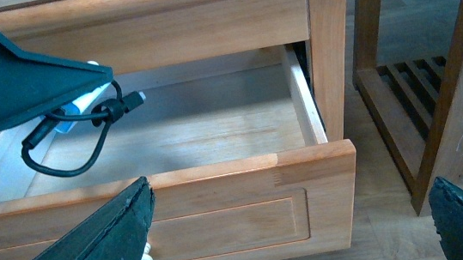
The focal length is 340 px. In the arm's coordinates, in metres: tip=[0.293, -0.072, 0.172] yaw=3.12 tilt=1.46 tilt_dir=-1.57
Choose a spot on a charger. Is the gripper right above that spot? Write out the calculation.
Charger: pixel (79, 105)
Going straight down, the gripper lands: below the picture
Error right in the picture: about -0.143 m
Error up in the picture: about 0.129 m
Picture right, in the arm's axes = (cos(yaw), sin(yaw)) = (cos(3.12), sin(3.12)) = (-1.000, 0.022)
Picture up, in the arm's axes = (-sin(yaw), cos(yaw)) = (-0.022, -1.000)
Move = error right * picture right + error up * picture up = -0.143 * (-1.000, 0.022) + 0.129 * (-0.022, -1.000) = (0.140, -0.132) m
New position = tip + move = (0.293, -0.072) + (0.140, -0.132) = (0.433, -0.204) m
Distance to move = sqrt(0.140^2 + (-0.132)^2) = 0.192 m
Lined up (within 0.02 m)? 0.192 >= 0.02, so no
